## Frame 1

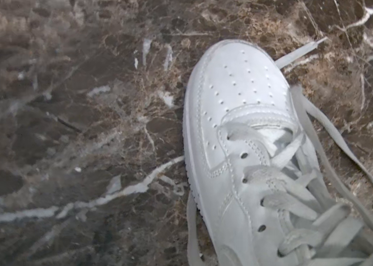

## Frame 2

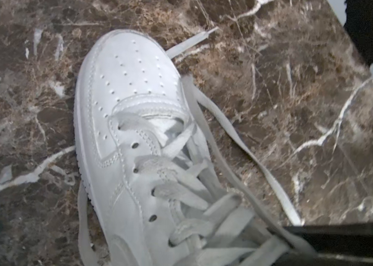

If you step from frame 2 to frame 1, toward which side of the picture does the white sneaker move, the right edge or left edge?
right edge
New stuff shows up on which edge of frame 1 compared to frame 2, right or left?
left
